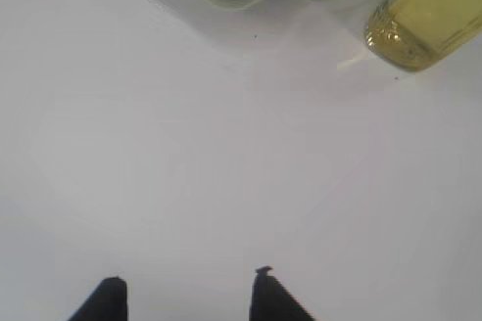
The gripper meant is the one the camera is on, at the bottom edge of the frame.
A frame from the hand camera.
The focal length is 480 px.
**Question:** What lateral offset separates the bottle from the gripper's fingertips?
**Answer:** 163 mm right

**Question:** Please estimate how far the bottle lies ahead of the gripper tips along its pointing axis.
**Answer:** 234 mm

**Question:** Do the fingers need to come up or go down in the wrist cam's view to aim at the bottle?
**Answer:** up

